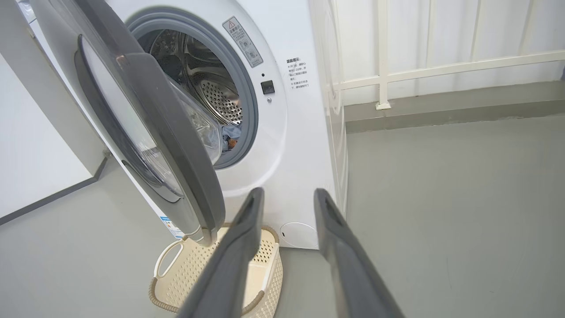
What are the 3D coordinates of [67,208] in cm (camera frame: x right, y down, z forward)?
(-124.1, 29.4, 119.7)

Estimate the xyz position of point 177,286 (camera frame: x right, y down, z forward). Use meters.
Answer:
(-0.250, 0.308, 0.508)

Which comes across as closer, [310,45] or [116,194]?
[310,45]

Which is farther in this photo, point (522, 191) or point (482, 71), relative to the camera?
point (482, 71)

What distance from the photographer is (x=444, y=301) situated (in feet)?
1.30

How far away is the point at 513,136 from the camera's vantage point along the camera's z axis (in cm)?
77.2

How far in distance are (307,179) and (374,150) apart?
0.60 meters

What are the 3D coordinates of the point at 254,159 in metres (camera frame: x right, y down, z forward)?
(-0.058, 0.003, 0.468)

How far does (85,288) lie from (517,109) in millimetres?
1689

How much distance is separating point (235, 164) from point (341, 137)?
286 mm

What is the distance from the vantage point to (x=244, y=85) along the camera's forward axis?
1.234 feet

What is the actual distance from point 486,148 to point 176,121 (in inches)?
39.65

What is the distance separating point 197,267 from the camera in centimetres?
56.1

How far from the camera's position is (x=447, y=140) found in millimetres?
858

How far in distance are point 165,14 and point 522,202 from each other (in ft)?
2.99

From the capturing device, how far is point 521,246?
1.451ft

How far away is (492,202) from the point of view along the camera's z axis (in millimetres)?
556

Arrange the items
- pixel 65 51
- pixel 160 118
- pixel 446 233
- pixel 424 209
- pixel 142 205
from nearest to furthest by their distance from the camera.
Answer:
1. pixel 160 118
2. pixel 65 51
3. pixel 446 233
4. pixel 424 209
5. pixel 142 205

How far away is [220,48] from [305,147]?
22.1 centimetres

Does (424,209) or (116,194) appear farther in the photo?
(116,194)

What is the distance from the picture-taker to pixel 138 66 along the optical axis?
0.18 meters

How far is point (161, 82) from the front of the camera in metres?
0.20

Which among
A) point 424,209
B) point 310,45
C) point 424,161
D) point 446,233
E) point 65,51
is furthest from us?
point 424,161
